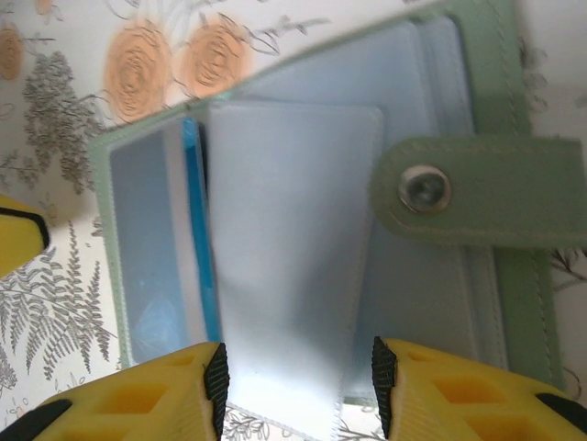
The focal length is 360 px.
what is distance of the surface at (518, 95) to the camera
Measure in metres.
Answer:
0.084 m
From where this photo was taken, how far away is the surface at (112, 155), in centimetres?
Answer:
15.8 cm
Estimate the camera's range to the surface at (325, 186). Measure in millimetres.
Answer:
107 mm
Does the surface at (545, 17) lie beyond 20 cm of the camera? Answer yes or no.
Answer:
no
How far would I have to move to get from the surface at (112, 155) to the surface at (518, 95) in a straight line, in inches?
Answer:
6.0 in
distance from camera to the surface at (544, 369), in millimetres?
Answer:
86 mm
